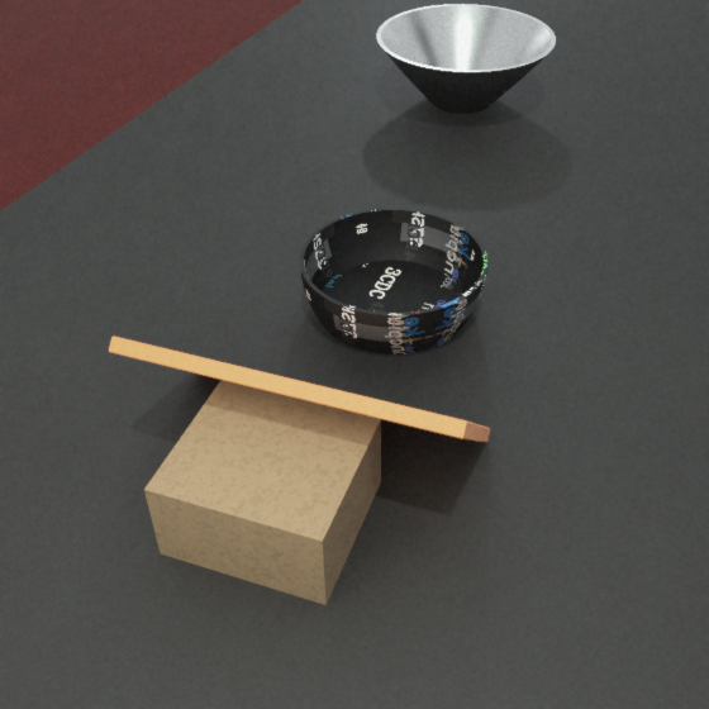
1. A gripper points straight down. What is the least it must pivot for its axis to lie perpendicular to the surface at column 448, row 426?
44 deg
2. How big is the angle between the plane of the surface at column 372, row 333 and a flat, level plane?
78 deg
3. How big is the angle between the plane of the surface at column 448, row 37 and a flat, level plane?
50 deg
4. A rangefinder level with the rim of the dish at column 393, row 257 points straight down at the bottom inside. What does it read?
0.034 m
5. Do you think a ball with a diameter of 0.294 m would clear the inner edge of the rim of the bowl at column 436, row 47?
no
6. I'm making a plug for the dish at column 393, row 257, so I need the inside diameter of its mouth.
0.108 m
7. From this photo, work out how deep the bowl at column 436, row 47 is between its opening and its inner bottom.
0.051 m
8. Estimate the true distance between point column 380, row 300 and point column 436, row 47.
0.342 m
